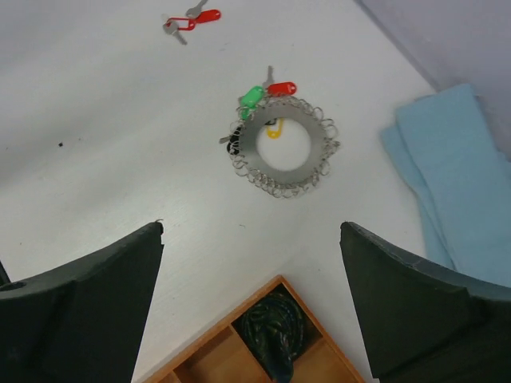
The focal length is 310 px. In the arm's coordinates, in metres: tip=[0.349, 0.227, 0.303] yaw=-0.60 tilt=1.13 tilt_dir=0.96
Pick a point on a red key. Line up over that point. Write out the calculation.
Red key: at (283, 88)
Going straight down, the gripper lands at: (245, 254)
Gap right in the picture ≈ 0.059 m
Gap up in the picture ≈ 0.264 m
Picture right, in the arm's axes = (cos(yaw), sin(yaw)) = (cos(-0.60), sin(-0.60)) = (0.825, -0.565)
Picture up, in the arm's axes = (-sin(yaw), cos(yaw)) = (0.565, 0.825)
Move = gap right × picture right + gap up × picture up = 0.059 × (0.825, -0.565) + 0.264 × (0.565, 0.825) = (0.198, 0.184) m
Target = tip + move = (0.349, 0.227) + (0.198, 0.184) = (0.547, 0.411) m
Distance to move = √(0.198² + 0.184²) = 0.270 m
Lined up already (within 0.02 m)? 0.270 ≥ 0.02, so no
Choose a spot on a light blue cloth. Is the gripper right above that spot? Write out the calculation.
Light blue cloth: at (439, 145)
Going straight down, the gripper lands at: (245, 254)
Gap right in the picture ≈ 0.290 m
Gap up in the picture ≈ 0.160 m
Picture right, in the arm's axes = (cos(yaw), sin(yaw)) = (cos(-0.60), sin(-0.60)) = (0.825, -0.565)
Picture up, in the arm's axes = (-sin(yaw), cos(yaw)) = (0.565, 0.825)
Move = gap right × picture right + gap up × picture up = 0.290 × (0.825, -0.565) + 0.160 × (0.565, 0.825) = (0.330, -0.032) m
Target = tip + move = (0.349, 0.227) + (0.330, -0.032) = (0.679, 0.195) m
Distance to move = √(0.330² + (-0.032)²) = 0.332 m
Lined up (within 0.02 m)? 0.332 ≥ 0.02, so no
